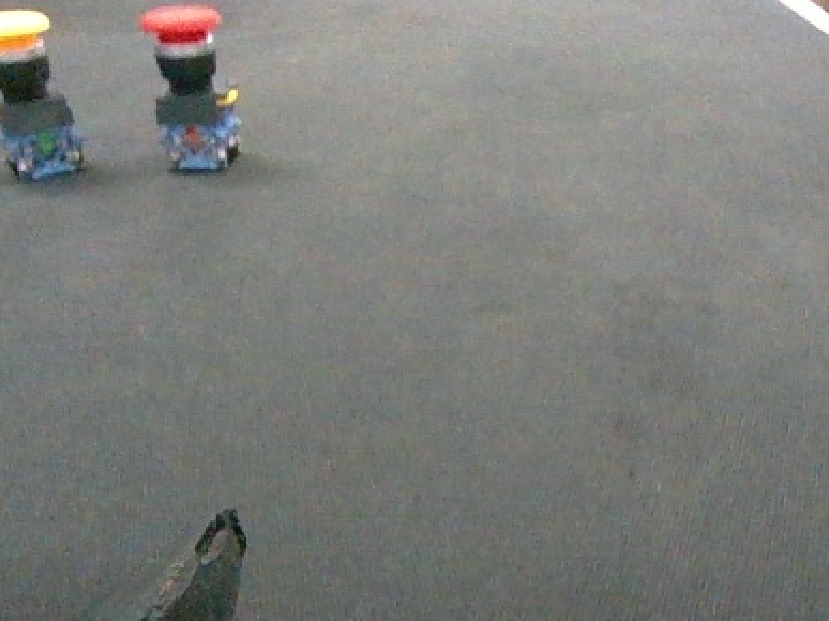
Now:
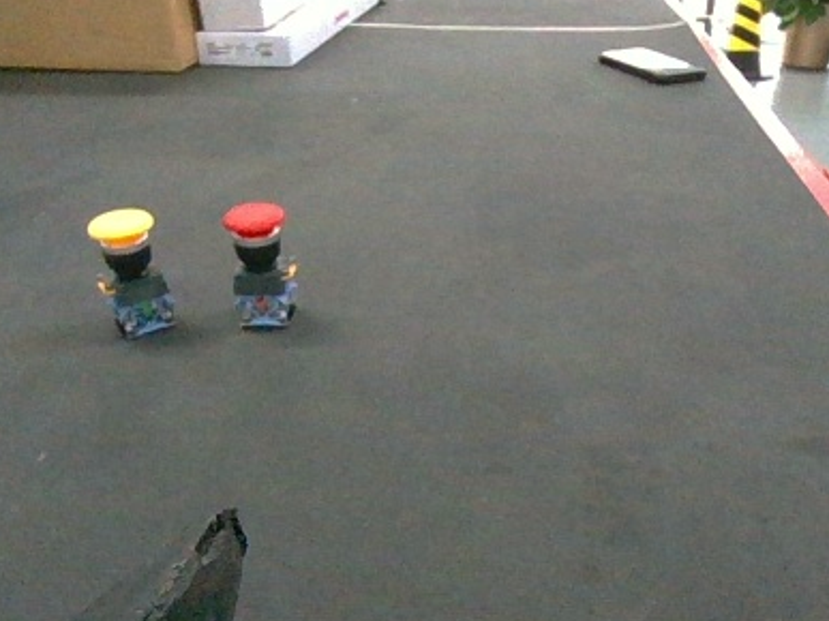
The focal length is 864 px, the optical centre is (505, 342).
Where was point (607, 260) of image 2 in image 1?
[628, 115]
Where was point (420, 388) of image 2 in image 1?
[393, 227]
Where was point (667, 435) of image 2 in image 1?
[721, 273]
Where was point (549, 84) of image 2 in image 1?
out of view
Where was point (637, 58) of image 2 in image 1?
out of view
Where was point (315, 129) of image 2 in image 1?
[286, 13]
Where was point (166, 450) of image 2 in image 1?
[43, 289]
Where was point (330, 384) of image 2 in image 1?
[275, 223]
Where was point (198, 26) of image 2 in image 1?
out of view
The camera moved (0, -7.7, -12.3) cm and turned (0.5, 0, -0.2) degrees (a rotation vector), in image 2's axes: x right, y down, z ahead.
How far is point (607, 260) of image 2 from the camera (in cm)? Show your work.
Match in image 1: (628, 115)
Lens distortion: small
Without the rotation = (628, 115) rotated by (-0.5, 0, 0.2) degrees = (629, 123)
Disparity in y = 123 - 260 = -137 px
Pixels from centre = 123 - 342 = -219 px
Depth = (focal length * move down - pixels from centre * move ahead) / disparity = (864 * (-7.7) - (-219) * (-12.3)) / (-137) = (-6652.8 - 2693.7) / (-137) = -9346.5 / (-137) = 68.2 cm
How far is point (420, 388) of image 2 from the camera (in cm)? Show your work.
Match in image 1: (393, 227)
Lens distortion: small
Without the rotation = (393, 227) rotated by (-0.5, 0, 0.2) degrees = (394, 234)
Disparity in y = 234 - 388 = -154 px
Pixels from centre = 234 - 342 = -108 px
Depth = (focal length * move down - pixels from centre * move ahead) / disparity = (864 * (-7.7) - (-108) * (-12.3)) / (-154) = (-6652.8 - 1328.4) / (-154) = -7981.2 / (-154) = 51.8 cm
